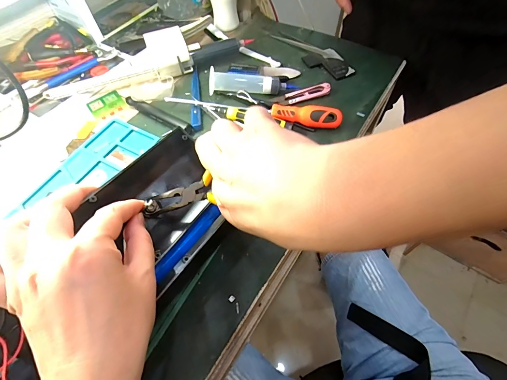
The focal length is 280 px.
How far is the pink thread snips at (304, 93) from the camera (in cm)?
42.9
